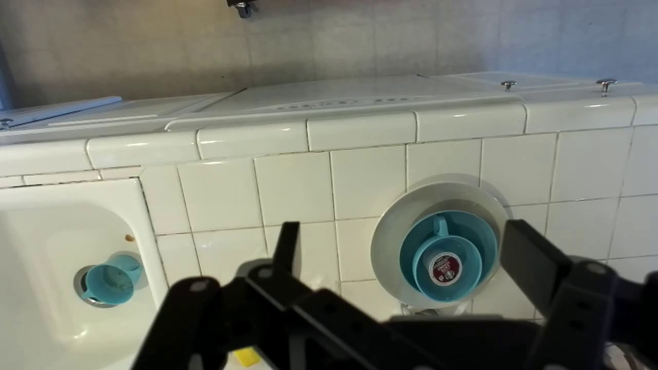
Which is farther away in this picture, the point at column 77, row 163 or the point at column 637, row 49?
point at column 637, row 49
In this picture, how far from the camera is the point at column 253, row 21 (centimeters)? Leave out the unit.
124.9
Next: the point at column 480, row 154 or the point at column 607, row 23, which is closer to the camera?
point at column 480, row 154
